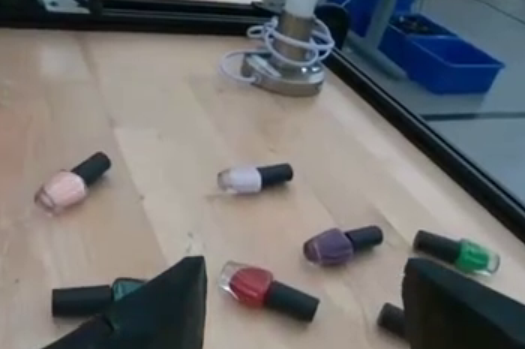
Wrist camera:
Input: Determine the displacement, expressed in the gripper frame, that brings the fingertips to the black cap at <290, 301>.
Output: 1.0 cm right, then 10.9 cm down, then 15.2 cm forward
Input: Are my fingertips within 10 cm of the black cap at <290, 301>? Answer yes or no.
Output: No
